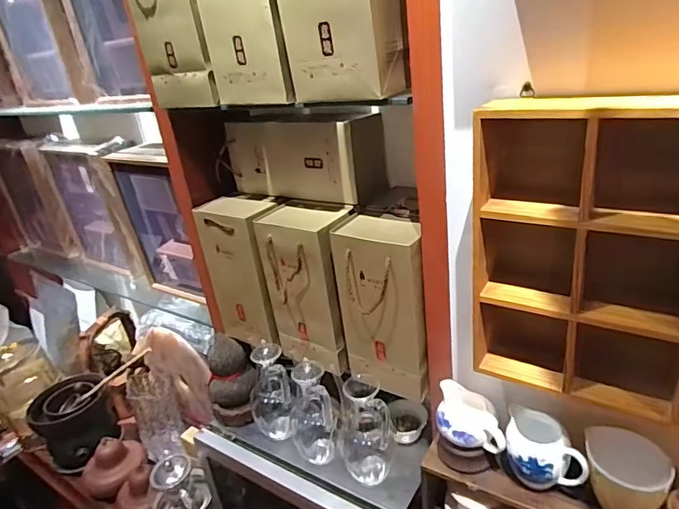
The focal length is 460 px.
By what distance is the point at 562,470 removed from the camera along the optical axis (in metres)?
0.531

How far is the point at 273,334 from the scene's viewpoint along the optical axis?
0.856 m

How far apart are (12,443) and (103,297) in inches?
19.43

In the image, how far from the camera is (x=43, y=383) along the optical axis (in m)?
1.568

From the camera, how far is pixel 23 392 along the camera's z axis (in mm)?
1597

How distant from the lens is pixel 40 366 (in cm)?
157.5

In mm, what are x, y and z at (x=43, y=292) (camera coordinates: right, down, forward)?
(-914, 115, 1489)

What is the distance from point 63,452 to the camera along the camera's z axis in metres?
1.270

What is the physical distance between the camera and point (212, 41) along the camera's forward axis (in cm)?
63.8

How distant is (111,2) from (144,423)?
97.7cm

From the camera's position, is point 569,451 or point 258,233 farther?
point 258,233

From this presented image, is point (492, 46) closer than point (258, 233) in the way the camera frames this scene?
Yes

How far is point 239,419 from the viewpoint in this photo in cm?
93.5

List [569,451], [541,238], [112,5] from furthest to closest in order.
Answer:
[112,5] > [541,238] > [569,451]

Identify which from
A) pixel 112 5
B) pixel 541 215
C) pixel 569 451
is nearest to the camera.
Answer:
pixel 541 215

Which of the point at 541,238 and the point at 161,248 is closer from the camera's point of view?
the point at 541,238

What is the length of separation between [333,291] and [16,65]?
3.449ft

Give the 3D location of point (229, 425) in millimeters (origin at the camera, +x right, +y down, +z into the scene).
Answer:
(-217, 338, 940)

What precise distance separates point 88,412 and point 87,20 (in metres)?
0.944

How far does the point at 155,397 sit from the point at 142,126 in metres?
0.698

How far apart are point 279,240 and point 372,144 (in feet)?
0.721

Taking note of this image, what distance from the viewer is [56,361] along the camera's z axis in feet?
5.123

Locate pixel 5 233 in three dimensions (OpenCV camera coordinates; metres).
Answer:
(-1.286, -0.084, 1.859)
